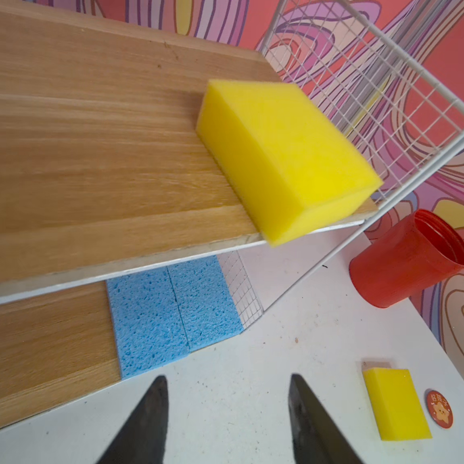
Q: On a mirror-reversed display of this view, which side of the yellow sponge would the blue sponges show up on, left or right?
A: Right.
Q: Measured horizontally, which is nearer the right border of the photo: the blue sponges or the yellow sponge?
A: The yellow sponge.
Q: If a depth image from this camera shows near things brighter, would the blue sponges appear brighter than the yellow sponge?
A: No.
